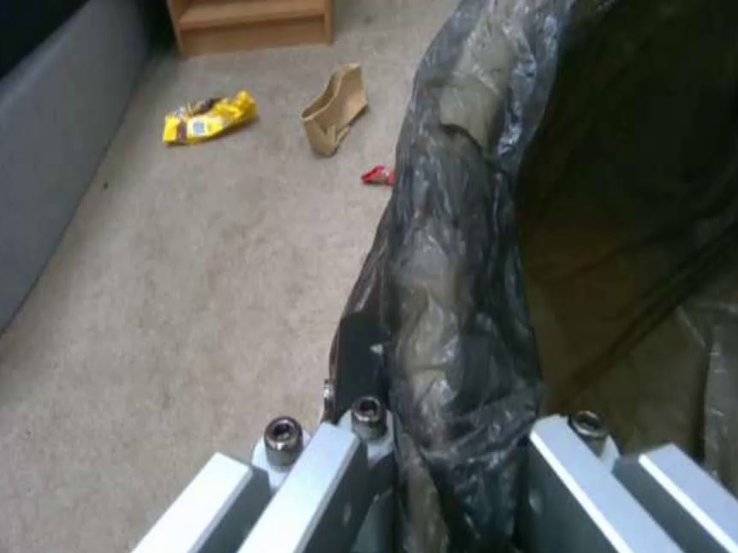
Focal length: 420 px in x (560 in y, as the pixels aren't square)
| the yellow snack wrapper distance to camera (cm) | 82.7 |
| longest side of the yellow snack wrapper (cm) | 18.9 |
